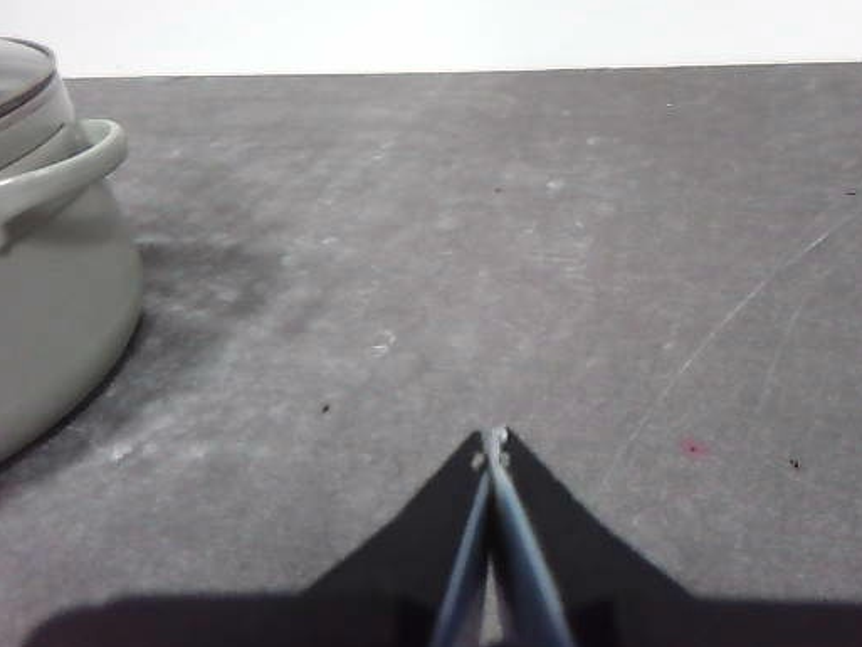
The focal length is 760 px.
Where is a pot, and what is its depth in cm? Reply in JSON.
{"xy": [44, 273], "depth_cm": 29.9}
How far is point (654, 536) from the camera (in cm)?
26.7
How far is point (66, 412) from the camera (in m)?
0.331
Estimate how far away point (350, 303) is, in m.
0.415
